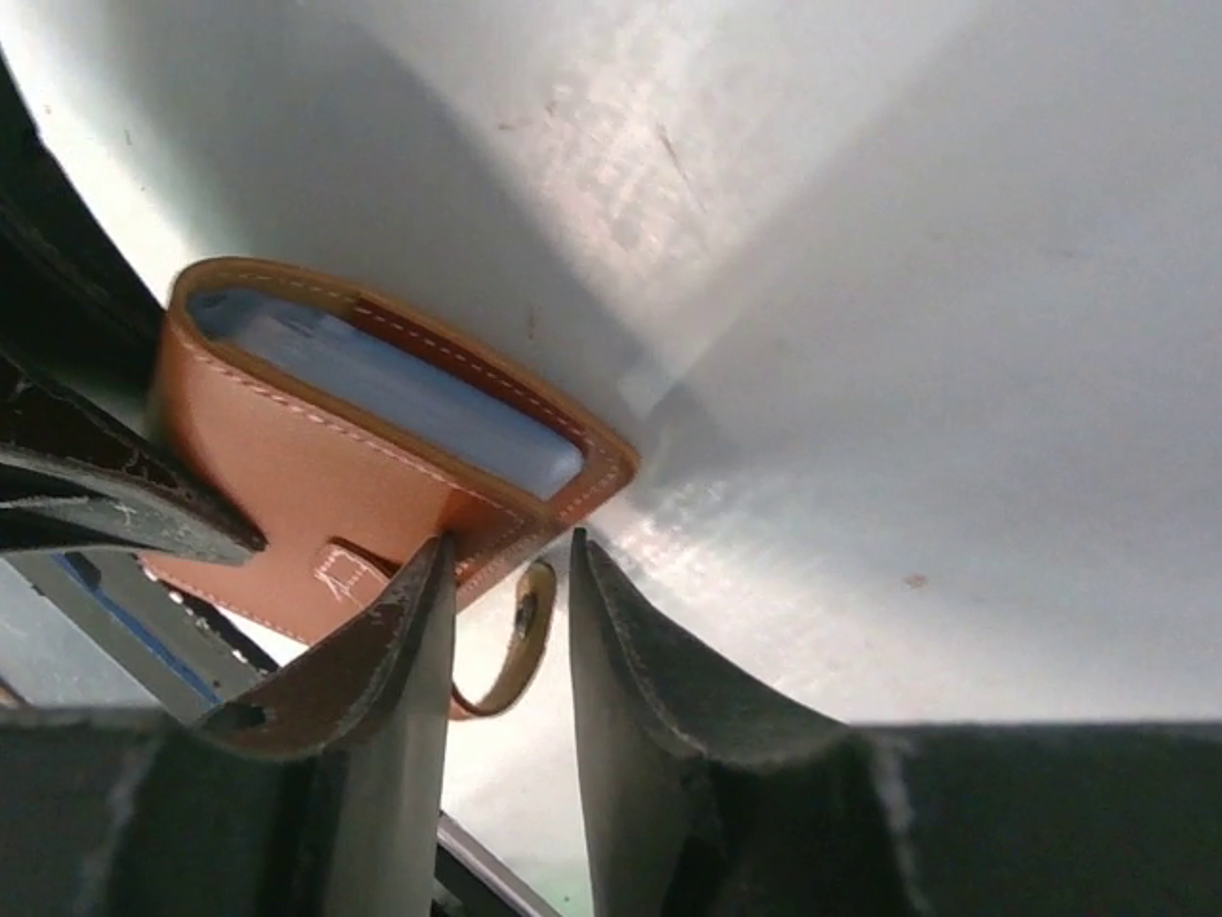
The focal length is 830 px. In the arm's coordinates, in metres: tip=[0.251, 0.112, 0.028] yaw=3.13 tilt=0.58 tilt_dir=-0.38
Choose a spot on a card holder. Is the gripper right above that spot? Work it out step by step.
Card holder: pixel (348, 488)
Where the gripper would land: (511, 552)
Gap right in the picture ≈ -0.026 m
Gap up in the picture ≈ 0.013 m
Picture right, in the arm's axes = (cos(yaw), sin(yaw)) = (cos(3.13), sin(3.13)) = (-1.000, 0.012)
Picture up, in the arm's axes = (-sin(yaw), cos(yaw)) = (-0.012, -1.000)
Move = gap right · picture right + gap up · picture up = -0.026 · (-1.000, 0.012) + 0.013 · (-0.012, -1.000) = (0.026, -0.013) m
Target = tip + move = (0.251, 0.112) + (0.026, -0.013) = (0.277, 0.099) m
Distance to move = √(0.026² + (-0.013)²) = 0.029 m
Lined up (within 0.02 m)? 0.029 ≥ 0.02, so no
